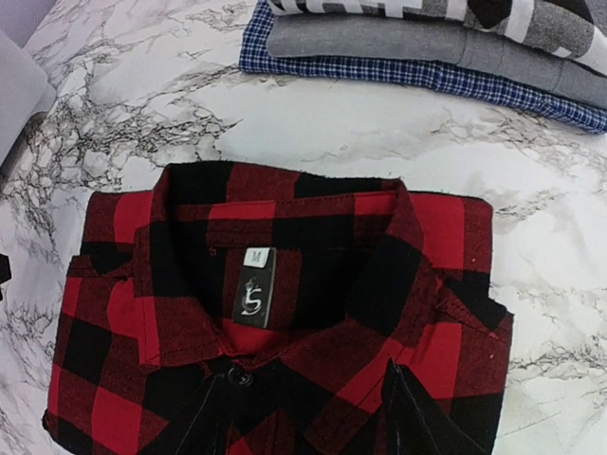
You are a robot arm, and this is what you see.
To face the blue plaid shirt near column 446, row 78 head-on, the hand should translate 9.6 centimetres right and 9.3 centimetres up.
The blue plaid shirt appears at a camera distance of 18.0 centimetres.
